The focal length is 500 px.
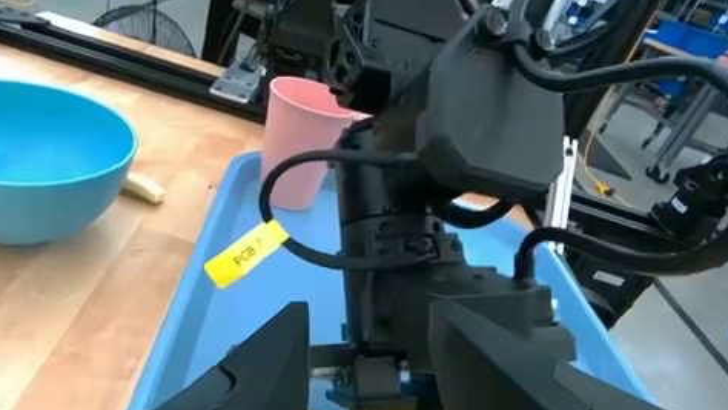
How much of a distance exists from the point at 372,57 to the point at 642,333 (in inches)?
96.85

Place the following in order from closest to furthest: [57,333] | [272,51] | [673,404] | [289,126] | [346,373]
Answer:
[346,373], [57,333], [289,126], [272,51], [673,404]

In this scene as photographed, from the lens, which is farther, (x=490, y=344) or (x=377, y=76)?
(x=377, y=76)

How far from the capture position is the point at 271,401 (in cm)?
6.5

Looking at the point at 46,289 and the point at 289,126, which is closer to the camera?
the point at 46,289

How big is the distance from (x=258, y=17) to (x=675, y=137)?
4.50 metres

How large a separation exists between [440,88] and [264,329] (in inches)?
5.13

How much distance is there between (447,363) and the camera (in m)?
0.09

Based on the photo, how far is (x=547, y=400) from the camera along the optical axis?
0.06 m

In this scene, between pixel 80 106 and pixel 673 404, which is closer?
pixel 80 106

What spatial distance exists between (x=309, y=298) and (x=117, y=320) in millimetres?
142

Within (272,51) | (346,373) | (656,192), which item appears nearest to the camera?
(346,373)

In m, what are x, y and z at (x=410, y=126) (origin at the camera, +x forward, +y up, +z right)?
(0.207, 0.032, 0.018)

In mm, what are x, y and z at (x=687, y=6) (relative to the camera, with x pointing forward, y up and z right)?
(5017, 1850, 3013)

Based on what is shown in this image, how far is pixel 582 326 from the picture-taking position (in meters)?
0.45

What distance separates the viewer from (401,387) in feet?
0.78

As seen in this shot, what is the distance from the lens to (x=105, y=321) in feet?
0.97

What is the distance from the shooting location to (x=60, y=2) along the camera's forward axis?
3.62 metres

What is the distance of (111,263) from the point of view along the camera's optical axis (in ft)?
1.12

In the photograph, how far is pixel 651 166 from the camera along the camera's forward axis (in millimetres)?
4399

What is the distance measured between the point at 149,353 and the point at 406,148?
0.20 meters

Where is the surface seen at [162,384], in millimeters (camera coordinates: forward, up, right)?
(253, -96, -108)

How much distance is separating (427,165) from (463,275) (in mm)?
59
